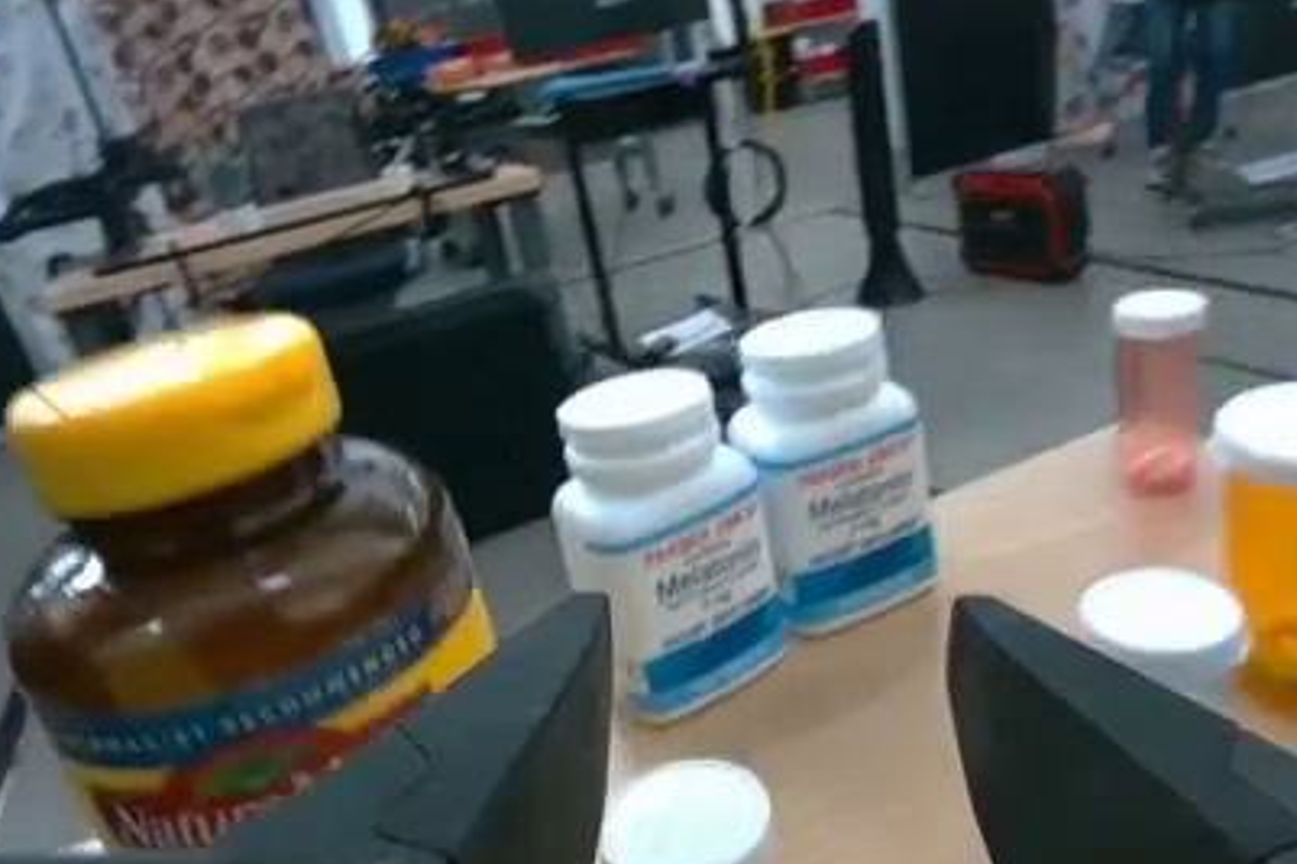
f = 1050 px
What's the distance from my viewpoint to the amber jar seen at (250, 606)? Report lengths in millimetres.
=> ~151 mm
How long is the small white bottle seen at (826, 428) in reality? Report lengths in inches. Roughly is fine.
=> ~4 in
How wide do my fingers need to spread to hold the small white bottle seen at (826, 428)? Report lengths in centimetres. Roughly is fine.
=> ~5 cm
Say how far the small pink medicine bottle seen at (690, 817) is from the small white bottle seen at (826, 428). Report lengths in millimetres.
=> ~153 mm
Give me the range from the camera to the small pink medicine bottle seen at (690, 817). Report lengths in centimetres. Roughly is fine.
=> ~15 cm
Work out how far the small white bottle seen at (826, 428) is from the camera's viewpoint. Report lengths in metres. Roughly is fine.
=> ~0.28 m
